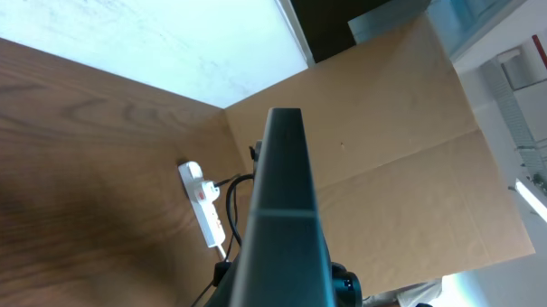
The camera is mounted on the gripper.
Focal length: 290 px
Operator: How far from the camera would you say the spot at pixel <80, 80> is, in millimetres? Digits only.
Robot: 512
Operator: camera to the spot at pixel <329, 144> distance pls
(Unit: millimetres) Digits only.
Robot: 1019
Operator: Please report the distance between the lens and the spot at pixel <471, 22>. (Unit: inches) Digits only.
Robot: 102.6
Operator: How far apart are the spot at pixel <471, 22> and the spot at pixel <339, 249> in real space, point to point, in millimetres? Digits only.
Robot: 2698
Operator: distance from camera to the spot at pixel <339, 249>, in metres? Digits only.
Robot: 1.010
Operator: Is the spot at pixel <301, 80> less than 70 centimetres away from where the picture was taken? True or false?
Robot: False.
